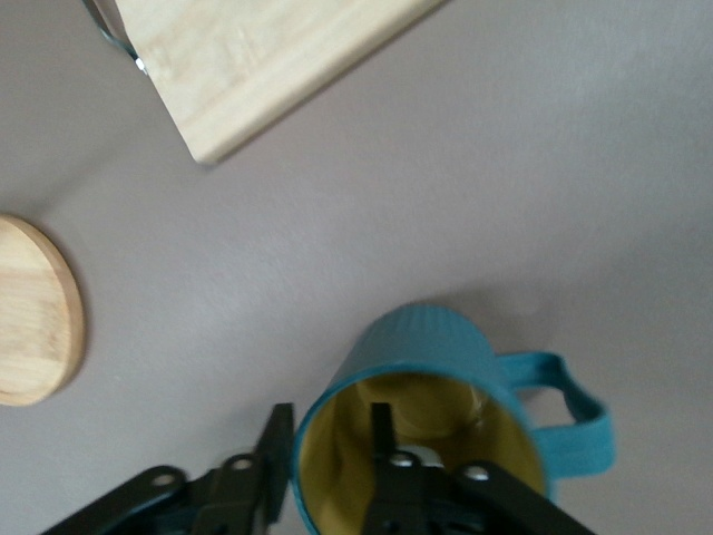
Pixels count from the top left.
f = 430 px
Prompt: How far does the dark teal mug at 429,430 sit from point 419,466?
Response: The segment joining point 419,466 and the dark teal mug at 429,430 has a length of 4.8 inches.

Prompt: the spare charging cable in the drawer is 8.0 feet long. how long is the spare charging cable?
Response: 8.0 feet

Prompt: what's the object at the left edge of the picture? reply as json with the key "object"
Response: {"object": "round wooden disc"}

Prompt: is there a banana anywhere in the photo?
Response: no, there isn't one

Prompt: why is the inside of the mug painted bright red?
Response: it isn't red, the inside of the mug is yellow.

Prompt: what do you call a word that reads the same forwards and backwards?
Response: it's called a palindrome, like "level".

